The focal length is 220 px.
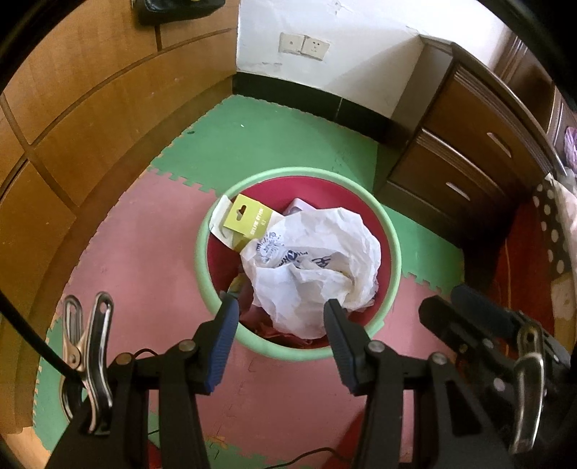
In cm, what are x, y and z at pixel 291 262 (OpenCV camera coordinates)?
(1.0, 1.6, 22.0)

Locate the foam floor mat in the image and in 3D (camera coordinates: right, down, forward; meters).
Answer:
(144, 260), at (-0.329, 0.033, 0.461)

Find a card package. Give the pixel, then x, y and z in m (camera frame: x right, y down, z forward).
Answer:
(247, 222), at (-0.036, -0.026, 0.238)

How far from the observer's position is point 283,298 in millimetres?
218

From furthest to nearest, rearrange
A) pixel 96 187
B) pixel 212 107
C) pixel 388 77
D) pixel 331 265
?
pixel 212 107
pixel 388 77
pixel 96 187
pixel 331 265

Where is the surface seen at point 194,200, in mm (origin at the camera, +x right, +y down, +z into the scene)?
(-228, -120, 545)

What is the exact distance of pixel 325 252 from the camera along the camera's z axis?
216 mm

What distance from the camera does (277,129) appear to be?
28.10 inches

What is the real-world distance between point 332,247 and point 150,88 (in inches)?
23.69

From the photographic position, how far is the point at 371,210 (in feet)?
0.880

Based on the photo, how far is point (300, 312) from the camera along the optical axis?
0.231 meters

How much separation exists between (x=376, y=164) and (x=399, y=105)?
0.786ft

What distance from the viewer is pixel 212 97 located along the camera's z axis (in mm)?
701

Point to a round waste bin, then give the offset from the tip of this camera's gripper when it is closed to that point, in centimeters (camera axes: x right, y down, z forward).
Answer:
(391,284), offset (12.5, 0.9, 9.6)

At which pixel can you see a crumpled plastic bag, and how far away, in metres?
[313, 267], 0.227 metres

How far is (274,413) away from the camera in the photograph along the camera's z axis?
14.01 inches

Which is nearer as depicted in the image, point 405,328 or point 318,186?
point 318,186

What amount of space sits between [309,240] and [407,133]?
1.482 feet

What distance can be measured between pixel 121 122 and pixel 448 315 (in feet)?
2.134

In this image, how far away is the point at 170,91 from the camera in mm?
469

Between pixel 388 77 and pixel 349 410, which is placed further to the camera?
pixel 388 77
